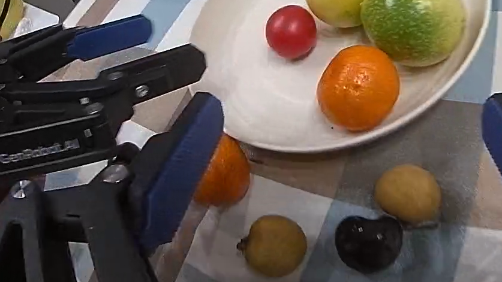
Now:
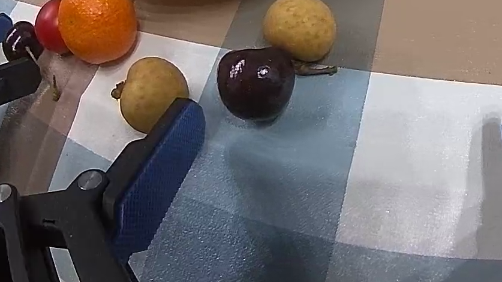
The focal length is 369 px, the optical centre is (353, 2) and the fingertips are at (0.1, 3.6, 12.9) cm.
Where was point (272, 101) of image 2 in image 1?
[384, 257]
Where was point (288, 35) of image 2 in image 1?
[399, 209]
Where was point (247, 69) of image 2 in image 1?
[363, 236]
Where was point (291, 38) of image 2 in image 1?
[401, 211]
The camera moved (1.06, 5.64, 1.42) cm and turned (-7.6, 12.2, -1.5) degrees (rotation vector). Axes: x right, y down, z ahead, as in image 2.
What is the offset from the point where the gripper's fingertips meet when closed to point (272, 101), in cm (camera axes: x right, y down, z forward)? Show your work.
Same point in image 1: (384, 257)
Lens distortion: too large to triangulate
Depth by eye ≈ 12.3 cm
Right of the camera ≈ -2.8 cm
Down from the camera ≈ 3.5 cm
From the fingertips = (right, down, depth) − fingertips = (-2.8, 3.5, 12.3) − (0.1, 3.6, 12.9) = (-2.9, -0.1, -0.6) cm
Between the fingers? maybe
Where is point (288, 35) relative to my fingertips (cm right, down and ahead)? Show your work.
Same point in image 1: (399, 209)
Lens distortion: too large to triangulate
Depth by eye ≈ 13.5 cm
Right of the camera = (x − centre x) × depth ÷ focal length = (288 − 353) × 13.5 ÷ 369 = -2.4 cm
Down from the camera = (y − centre y) × depth ÷ focal length = (35 − 2) × 13.5 ÷ 369 = 1.2 cm
From the fingertips = (right, down, depth) − fingertips = (-2.4, 1.2, 13.5) − (0.1, 3.6, 12.9) = (-2.5, -2.4, 0.6) cm
Between the fingers? no
